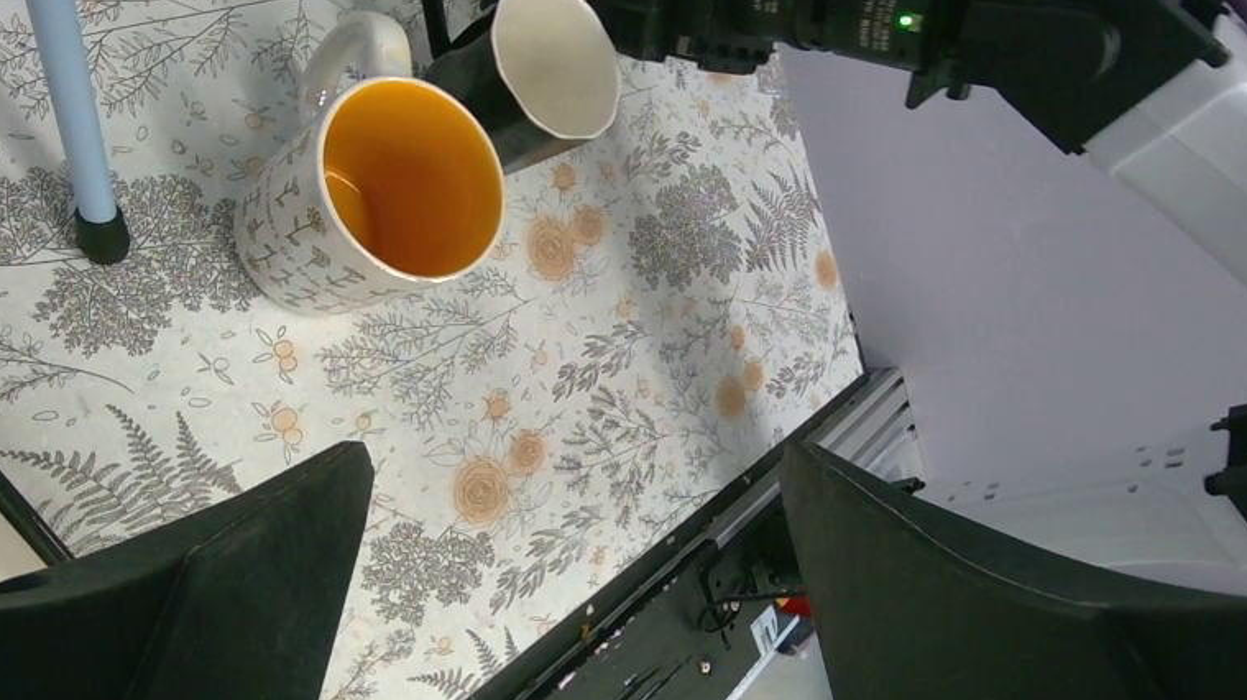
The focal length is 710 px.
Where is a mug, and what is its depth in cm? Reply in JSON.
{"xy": [370, 211], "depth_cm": 38.7}
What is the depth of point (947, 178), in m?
0.715
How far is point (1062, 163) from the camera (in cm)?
64.4
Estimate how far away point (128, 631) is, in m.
0.069
